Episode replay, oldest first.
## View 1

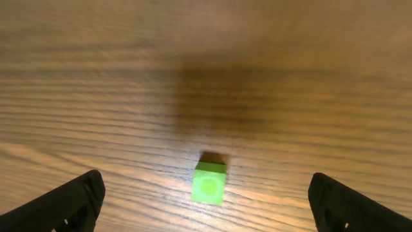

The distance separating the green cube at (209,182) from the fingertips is 77mm.
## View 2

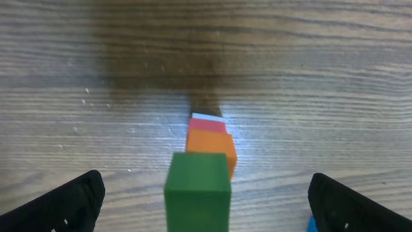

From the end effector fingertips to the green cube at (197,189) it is 24mm.
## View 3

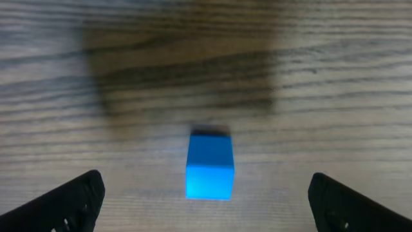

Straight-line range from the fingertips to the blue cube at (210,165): 13mm.
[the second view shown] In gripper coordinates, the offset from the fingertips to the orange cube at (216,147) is 5mm right, 9mm up and 15mm forward.
